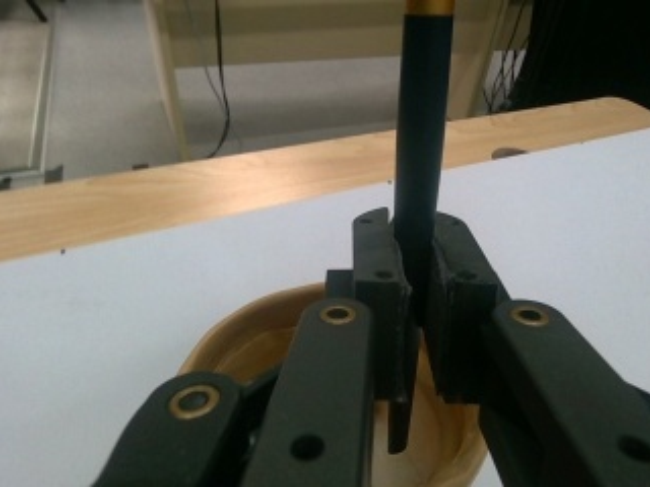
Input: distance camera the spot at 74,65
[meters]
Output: 2.214 meters
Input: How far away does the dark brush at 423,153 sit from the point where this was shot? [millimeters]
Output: 86 millimeters
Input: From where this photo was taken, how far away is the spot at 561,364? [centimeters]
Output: 6.0 centimeters
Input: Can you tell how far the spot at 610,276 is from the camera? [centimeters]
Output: 24.6 centimeters
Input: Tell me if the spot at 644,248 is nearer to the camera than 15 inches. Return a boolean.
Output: true
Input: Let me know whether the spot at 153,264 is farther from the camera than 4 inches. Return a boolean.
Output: true
